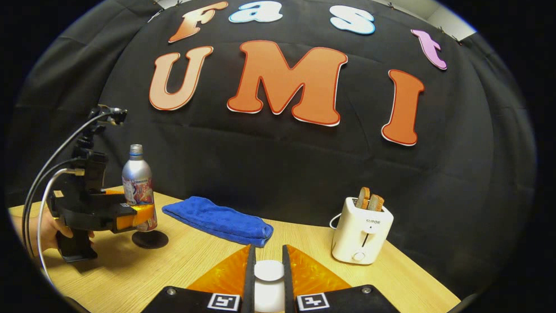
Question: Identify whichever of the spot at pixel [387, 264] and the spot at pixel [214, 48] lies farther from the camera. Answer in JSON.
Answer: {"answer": "spot at pixel [214, 48]"}

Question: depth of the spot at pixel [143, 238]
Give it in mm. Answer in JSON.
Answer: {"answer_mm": 310}

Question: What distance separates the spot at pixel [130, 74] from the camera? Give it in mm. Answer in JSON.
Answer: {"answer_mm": 546}

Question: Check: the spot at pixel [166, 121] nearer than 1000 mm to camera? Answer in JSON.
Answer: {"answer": true}

